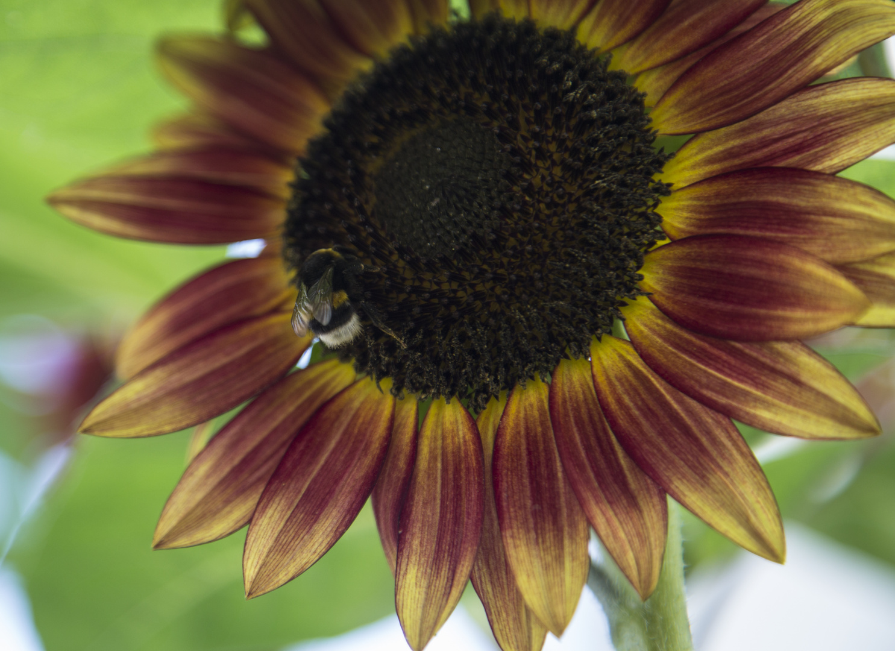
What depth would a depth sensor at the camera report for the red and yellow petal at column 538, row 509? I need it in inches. 6.3 inches
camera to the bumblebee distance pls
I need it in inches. 7.1 inches
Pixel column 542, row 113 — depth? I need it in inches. 7.2 inches
